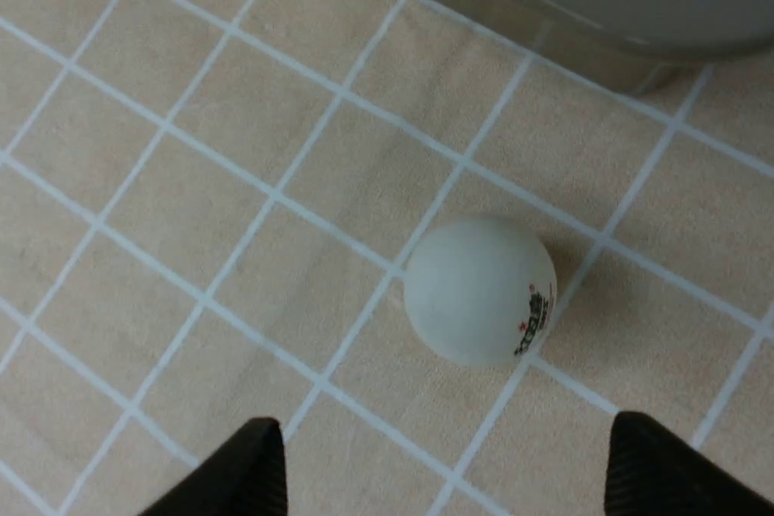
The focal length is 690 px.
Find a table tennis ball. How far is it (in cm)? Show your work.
Pixel: (482, 282)
Edges: (404, 290), (555, 290)
Span in the image = 555 - 404 = 151 px
Real span ~ 3.9 cm
Depth = focal length * real span / span in the image = 690 * 3.9 / 151 = 17.8 cm
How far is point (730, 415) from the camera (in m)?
0.183
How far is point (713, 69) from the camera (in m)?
0.204
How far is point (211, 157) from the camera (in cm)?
23.0
